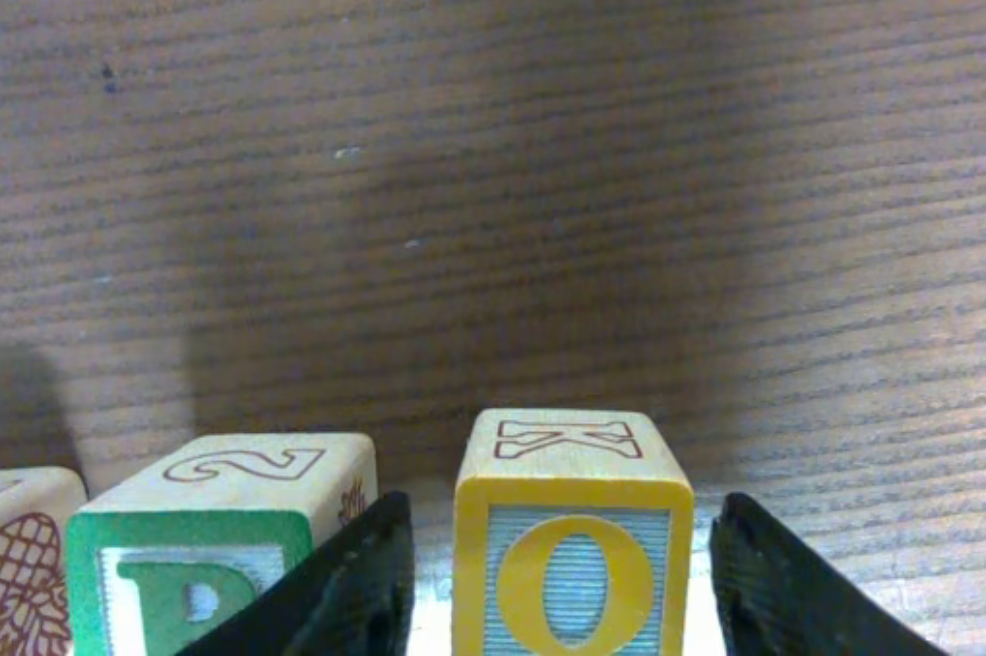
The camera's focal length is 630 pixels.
Which way does the green-lettered cube @ (208,569) slide in the picture if it's pulled toward the pineapple-picture cube @ (2,564), left or right? -> Left
Would a hand coming straight in from the right edge of the frame pass the pineapple-picture cube @ (2,564)'s horizontal position before reaching the green-lettered cube @ (208,569)'s? -> No
